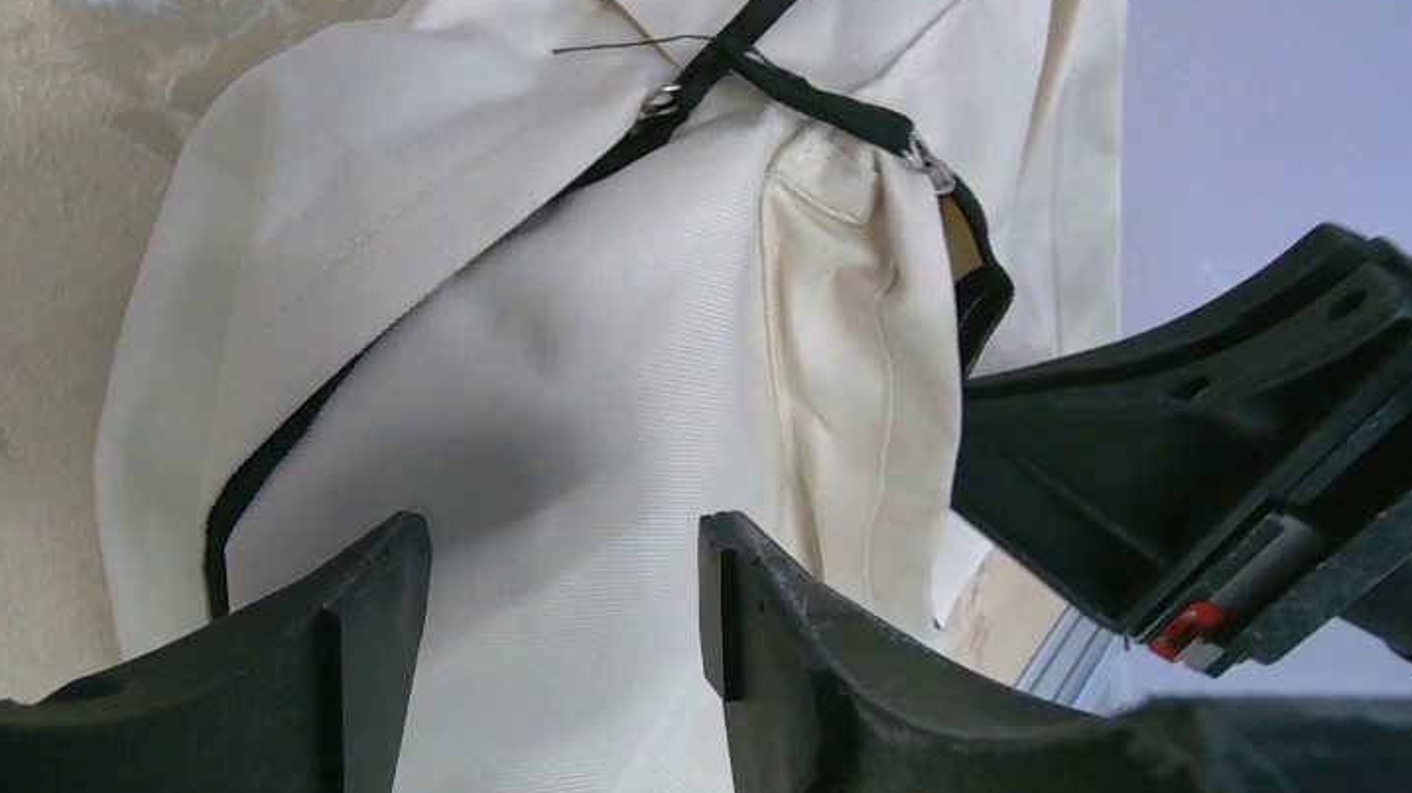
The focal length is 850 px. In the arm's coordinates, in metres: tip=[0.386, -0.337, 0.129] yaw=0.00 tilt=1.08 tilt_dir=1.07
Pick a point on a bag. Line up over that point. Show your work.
Bag: pixel (644, 351)
Going straight down, the gripper lands at: (513, 522)
Offset right in the picture ~ 0.023 m
Offset up in the picture ~ 0.034 m
Picture right, in the arm's axes = (cos(yaw), sin(yaw)) = (cos(0.00), sin(0.00)) = (1.000, 0.000)
Picture up, in the arm's axes = (-sin(yaw), cos(yaw)) = (0.000, 1.000)
Move = offset right * picture right + offset up * picture up = 0.023 * (1.000, 0.000) + 0.034 * (0.000, 1.000) = (0.023, 0.034) m
Goal = tip + move = (0.386, -0.337) + (0.023, 0.034) = (0.409, -0.303) m
Length of the move = sqrt(0.023**2 + 0.034**2) = 0.041 m
Lined up before the move (within 0.02 m)? 0.041 >= 0.02, so no
